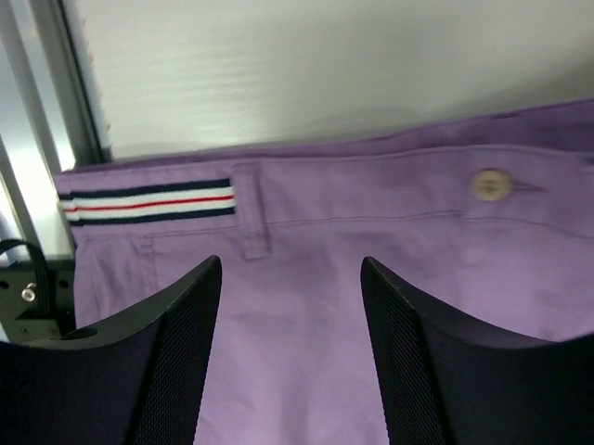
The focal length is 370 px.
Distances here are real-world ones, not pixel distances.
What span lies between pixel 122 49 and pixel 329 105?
0.10 metres

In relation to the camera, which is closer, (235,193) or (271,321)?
(235,193)

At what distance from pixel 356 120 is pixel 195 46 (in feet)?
0.27

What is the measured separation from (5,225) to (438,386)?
0.25m

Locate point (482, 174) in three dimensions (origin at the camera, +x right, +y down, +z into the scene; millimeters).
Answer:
(84, -23, 165)

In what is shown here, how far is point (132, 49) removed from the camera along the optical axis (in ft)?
0.57

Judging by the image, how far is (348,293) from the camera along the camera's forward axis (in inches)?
8.16

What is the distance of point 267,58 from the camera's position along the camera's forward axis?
16.9 centimetres

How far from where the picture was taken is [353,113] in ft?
0.57

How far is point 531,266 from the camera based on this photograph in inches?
6.86

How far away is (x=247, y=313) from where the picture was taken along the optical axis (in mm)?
217

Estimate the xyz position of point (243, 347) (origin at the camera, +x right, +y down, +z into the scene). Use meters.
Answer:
(-0.033, 0.076, 0.224)

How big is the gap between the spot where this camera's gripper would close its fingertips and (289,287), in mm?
65

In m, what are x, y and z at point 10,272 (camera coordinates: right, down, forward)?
(-0.181, 0.030, 0.227)

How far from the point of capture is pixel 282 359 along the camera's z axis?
0.733 ft

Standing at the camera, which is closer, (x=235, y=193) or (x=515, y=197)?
(x=515, y=197)

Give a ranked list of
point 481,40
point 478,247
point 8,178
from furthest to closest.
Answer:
point 8,178
point 478,247
point 481,40

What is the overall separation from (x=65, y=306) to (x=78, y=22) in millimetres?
168

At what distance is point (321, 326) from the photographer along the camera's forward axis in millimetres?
216

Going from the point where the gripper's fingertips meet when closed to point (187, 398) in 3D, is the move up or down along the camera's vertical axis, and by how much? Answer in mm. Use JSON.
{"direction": "down", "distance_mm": 32}

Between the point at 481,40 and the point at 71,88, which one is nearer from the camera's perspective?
the point at 481,40

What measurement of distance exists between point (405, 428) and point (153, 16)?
0.19 metres

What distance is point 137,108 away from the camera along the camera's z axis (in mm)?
183

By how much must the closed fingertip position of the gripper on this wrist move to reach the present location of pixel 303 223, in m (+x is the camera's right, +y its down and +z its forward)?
(0.007, -0.019, 0.043)

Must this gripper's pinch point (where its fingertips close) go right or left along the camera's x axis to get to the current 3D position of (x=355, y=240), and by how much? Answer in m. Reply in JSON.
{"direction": "right", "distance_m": 0.034}

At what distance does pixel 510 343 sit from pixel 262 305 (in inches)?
6.41

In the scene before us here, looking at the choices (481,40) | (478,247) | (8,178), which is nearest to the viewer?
(481,40)
